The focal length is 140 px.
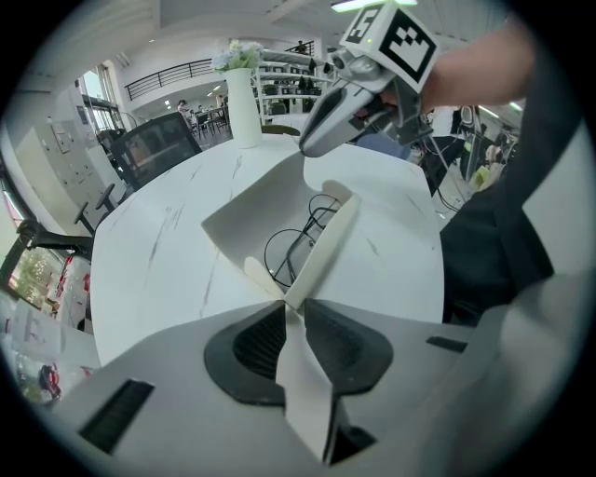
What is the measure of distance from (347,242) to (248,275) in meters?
0.112

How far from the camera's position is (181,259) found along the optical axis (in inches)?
5.61

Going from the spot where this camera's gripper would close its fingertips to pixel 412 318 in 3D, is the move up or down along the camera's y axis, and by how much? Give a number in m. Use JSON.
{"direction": "down", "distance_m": 0.024}

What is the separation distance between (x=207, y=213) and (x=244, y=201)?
0.097 meters

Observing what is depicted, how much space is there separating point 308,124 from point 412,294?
236mm

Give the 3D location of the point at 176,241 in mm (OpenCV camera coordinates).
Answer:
(-165, 10, 160)

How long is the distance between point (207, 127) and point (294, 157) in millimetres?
5213

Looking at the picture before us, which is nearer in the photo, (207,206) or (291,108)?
(207,206)

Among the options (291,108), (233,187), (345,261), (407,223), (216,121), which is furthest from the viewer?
(216,121)

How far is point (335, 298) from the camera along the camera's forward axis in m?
0.116

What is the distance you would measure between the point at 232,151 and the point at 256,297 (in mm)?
452

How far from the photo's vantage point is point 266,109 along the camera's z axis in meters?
2.199

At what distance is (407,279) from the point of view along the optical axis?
120 mm

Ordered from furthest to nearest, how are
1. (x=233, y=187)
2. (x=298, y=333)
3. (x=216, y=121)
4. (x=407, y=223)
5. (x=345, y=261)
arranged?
(x=216, y=121), (x=233, y=187), (x=407, y=223), (x=345, y=261), (x=298, y=333)

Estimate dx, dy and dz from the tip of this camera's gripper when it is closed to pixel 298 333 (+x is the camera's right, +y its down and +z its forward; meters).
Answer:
(-0.006, 0.026, -0.012)

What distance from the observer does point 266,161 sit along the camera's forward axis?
0.308m

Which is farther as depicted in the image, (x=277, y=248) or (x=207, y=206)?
(x=207, y=206)

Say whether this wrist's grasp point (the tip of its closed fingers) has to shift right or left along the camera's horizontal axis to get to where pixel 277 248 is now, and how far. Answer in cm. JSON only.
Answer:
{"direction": "left", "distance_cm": 2.7}

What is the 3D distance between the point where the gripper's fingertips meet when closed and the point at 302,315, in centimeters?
2.1

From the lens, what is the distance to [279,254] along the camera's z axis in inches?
5.56

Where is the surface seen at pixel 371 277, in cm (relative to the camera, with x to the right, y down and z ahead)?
(7.4, 4.2, 12.6)

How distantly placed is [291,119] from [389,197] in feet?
7.203

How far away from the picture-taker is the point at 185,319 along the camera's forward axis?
0.100 metres

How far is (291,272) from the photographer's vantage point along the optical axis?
12.9 cm

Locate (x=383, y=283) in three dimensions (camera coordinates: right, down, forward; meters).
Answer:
(0.085, 0.048, 0.120)

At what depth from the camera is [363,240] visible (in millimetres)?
154

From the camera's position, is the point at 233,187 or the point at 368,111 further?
the point at 233,187
